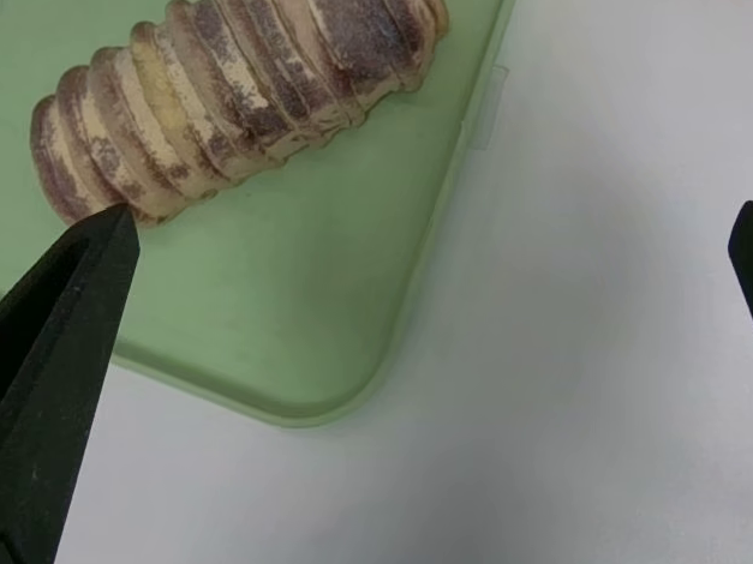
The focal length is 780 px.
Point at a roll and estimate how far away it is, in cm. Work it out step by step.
Position in the image: (238, 66)
Edge pixels: (186, 0), (283, 163)
Size in the image = √((283 - 186)² + (163 - 0)²) = 190 px
Real size ≈ 6.4 cm
Distance = focal length × real size / size in the image = 780 × 6.4 / 190 = 26.3 cm
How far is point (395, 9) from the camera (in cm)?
24.8
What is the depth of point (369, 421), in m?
0.258
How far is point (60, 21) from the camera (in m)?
0.326
